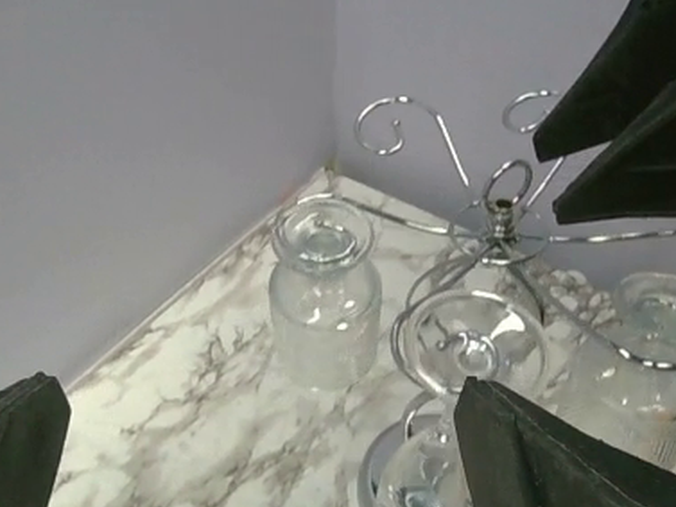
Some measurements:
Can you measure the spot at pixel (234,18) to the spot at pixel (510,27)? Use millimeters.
Just about 284mm.
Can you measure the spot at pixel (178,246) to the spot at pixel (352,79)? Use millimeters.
Just about 315mm.
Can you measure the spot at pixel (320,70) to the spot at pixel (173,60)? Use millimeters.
Just about 258mm.
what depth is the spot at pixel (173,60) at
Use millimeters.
683mm from the camera.
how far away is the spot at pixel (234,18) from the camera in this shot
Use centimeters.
Looks like 73.0cm.
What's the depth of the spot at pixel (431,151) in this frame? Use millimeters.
911mm or so.
